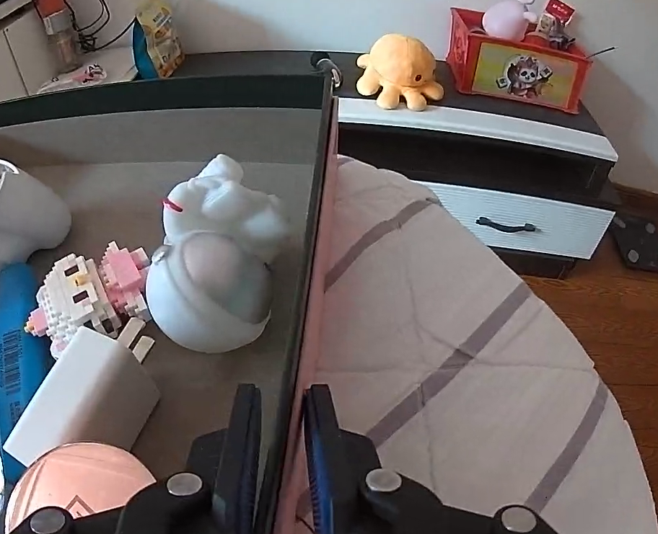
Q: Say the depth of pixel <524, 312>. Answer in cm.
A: approximately 18 cm
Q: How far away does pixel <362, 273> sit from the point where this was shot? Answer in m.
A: approximately 0.19 m
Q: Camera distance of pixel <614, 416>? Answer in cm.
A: approximately 15 cm
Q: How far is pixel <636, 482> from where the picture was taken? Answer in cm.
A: approximately 13 cm
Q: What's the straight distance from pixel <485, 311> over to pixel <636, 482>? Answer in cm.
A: approximately 10 cm
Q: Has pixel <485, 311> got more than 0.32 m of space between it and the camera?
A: nope
